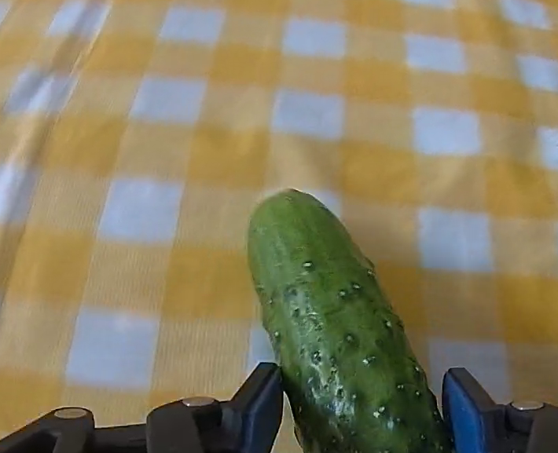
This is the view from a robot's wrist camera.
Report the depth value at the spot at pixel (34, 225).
8.6 in
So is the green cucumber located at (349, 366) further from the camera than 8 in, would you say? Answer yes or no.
no
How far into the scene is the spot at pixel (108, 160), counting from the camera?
9.4 in
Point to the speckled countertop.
speckled countertop not visible
